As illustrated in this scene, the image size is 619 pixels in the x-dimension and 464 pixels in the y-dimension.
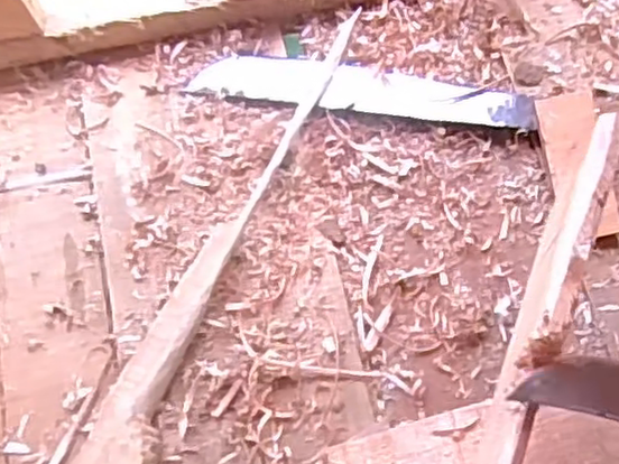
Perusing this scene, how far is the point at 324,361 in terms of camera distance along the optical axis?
571 millimetres

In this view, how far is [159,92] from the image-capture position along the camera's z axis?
0.67 metres

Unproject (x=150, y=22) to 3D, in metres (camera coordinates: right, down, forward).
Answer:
(-0.131, -0.177, 0.661)

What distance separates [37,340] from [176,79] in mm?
241

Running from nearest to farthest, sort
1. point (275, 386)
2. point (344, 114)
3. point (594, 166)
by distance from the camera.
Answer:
point (594, 166), point (275, 386), point (344, 114)

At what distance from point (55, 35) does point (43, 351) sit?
0.26m

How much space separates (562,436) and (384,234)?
242mm

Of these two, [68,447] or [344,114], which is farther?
[344,114]

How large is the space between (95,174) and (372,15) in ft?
0.90

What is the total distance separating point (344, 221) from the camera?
61.2 centimetres

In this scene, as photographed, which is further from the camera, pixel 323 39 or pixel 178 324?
pixel 323 39

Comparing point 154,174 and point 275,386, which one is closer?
point 275,386

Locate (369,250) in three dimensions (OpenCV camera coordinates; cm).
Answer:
(4.9, 1.4, 60.2)

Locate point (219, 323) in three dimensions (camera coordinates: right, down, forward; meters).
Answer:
(-0.066, 0.069, 0.595)

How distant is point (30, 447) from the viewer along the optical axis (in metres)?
0.58

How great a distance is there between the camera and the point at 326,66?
0.65 metres

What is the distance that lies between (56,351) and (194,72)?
25.5 centimetres

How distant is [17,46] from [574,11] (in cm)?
48.1

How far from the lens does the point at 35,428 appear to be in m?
0.58

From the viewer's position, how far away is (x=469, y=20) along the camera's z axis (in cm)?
66.4

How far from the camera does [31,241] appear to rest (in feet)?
2.10

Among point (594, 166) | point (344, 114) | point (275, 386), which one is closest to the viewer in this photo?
point (594, 166)

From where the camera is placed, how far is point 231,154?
643mm
